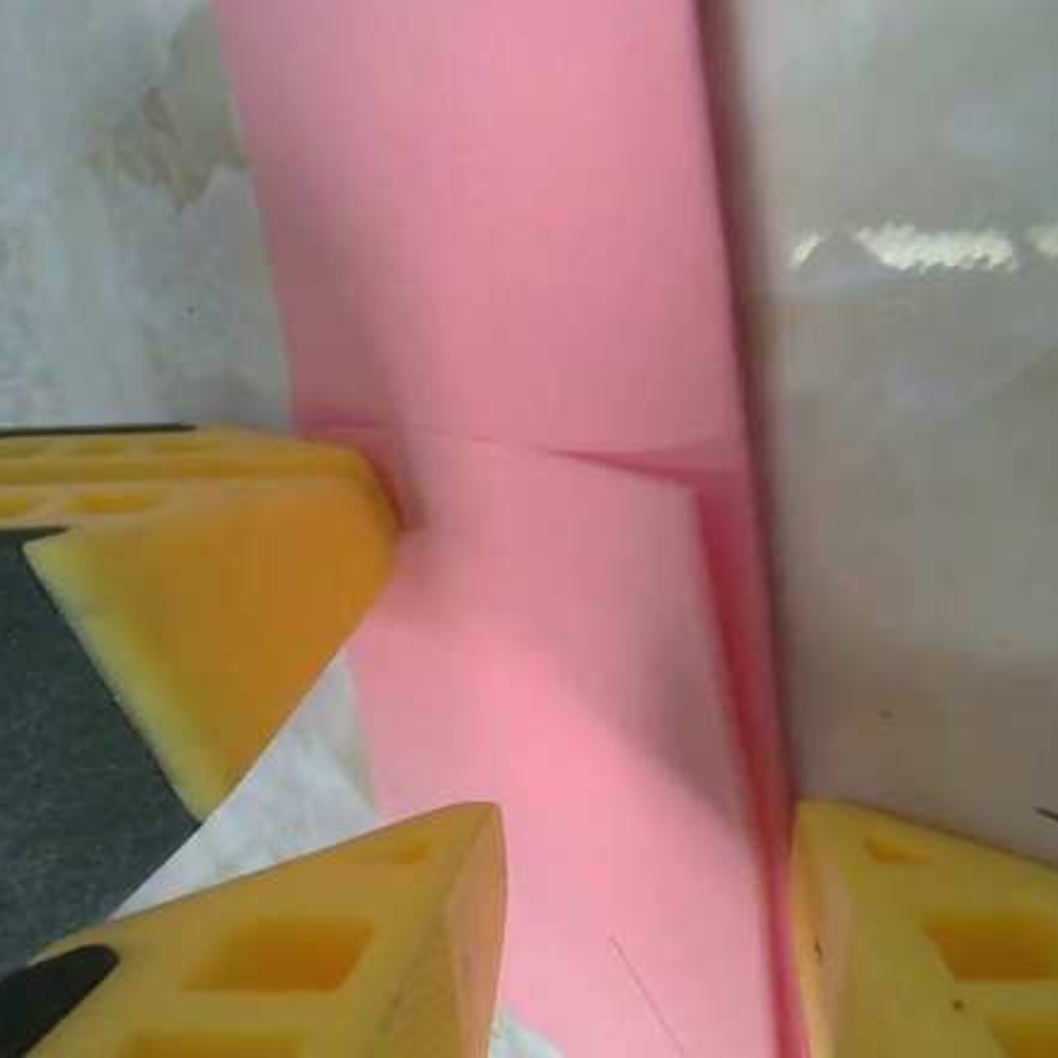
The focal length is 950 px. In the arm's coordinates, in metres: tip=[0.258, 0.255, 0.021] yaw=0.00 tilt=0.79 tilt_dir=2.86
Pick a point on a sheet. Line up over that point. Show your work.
Sheet: at (503, 264)
Where the gripper would land: (725, 800)
Gap right in the picture ≈ -0.032 m
Gap up in the picture ≈ 0.055 m
Picture right, in the arm's axes = (cos(yaw), sin(yaw)) = (cos(0.00), sin(0.00)) = (1.000, 0.000)
Picture up, in the arm's axes = (-sin(yaw), cos(yaw)) = (0.000, 1.000)
Move = gap right × picture right + gap up × picture up = -0.032 × (1.000, 0.000) + 0.055 × (0.000, 1.000) = (-0.032, 0.055) m
Goal = tip + move = (0.258, 0.255) + (-0.032, 0.055) = (0.226, 0.310) m
Length of the move = √((-0.032)² + 0.055²) = 0.064 m
Already lined up (within 0.02 m)? 0.064 ≥ 0.02, so no
